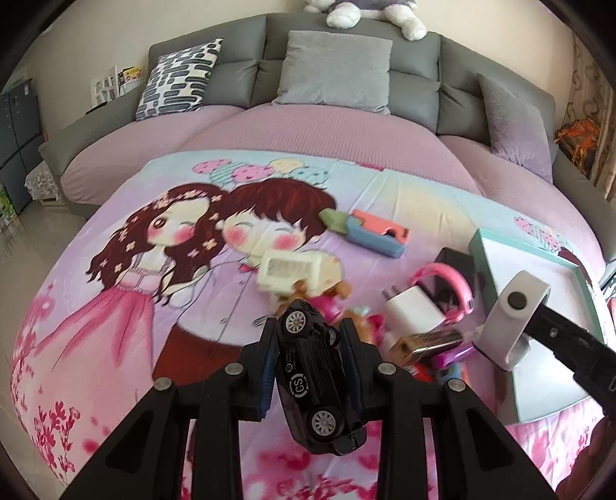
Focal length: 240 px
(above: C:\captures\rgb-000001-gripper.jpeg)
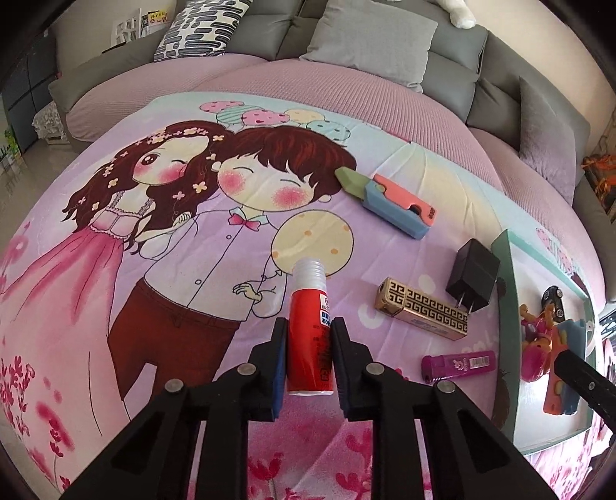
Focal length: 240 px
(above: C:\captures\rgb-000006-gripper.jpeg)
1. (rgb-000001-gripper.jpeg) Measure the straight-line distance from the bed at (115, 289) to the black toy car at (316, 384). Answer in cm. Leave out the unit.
24.0
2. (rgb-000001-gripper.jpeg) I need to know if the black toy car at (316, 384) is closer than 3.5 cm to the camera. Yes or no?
no
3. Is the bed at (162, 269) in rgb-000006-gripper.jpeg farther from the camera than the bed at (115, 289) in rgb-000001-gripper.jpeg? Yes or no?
no
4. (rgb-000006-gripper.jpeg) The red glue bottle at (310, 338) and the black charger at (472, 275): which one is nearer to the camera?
red glue bottle
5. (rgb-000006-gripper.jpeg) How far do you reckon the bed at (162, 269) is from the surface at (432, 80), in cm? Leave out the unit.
95.5
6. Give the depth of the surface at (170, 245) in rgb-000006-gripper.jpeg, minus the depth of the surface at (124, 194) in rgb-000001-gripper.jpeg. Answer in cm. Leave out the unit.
-14.7
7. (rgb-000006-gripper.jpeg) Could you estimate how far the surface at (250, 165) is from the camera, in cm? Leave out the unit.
20.9
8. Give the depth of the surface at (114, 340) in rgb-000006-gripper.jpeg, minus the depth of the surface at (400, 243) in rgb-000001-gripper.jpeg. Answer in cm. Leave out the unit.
-11.8
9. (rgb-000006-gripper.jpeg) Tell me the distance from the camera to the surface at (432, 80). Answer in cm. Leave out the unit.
56.2
